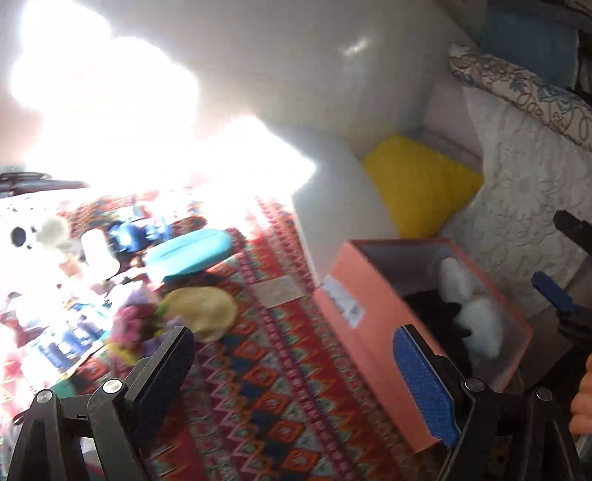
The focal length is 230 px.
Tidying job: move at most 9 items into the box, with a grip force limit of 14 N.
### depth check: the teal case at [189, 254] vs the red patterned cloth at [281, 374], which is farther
The teal case, it's more distant.

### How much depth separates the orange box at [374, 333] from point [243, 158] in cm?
Close to 26.5 cm.

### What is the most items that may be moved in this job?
9 items

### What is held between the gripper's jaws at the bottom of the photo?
Nothing; the jaws are open and empty

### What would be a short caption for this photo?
Sorting soft items on a patterned rug

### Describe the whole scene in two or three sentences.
A cluttered pile of colourful small items lies on a red patterned rug, next to an open salmon-coloured box with fluffy white and black things inside. Cushions, including a yellow one, are behind the box, and bright light washes out the upper left. Black gripper jaws reach in from the bottom, and part of another device and a person's fingers show at the right edge.

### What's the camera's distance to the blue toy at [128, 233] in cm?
Looks like 29.2 cm.

